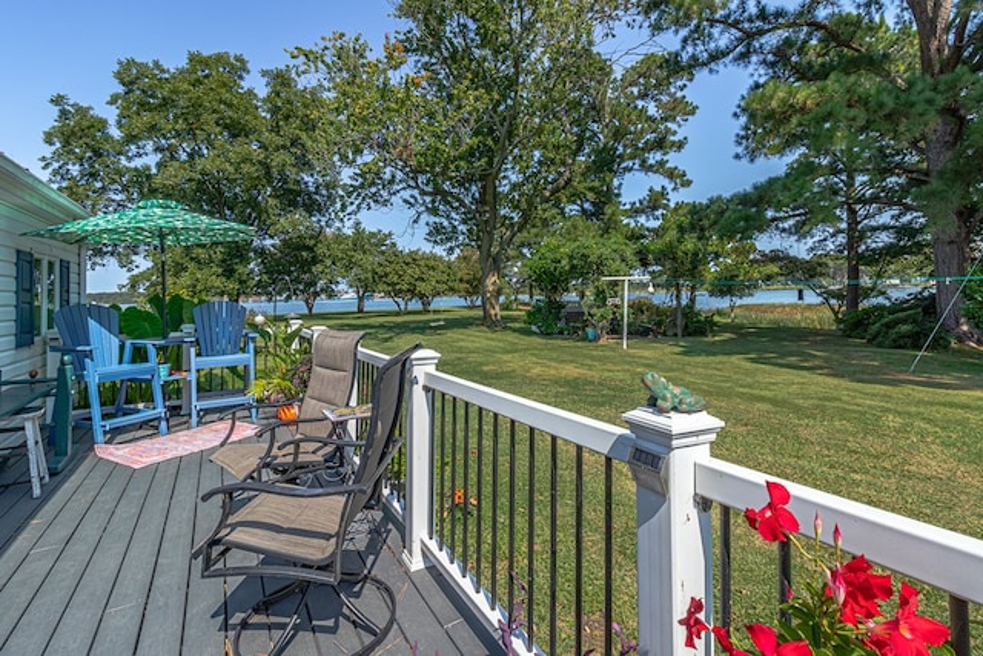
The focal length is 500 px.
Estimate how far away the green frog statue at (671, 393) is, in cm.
110.0
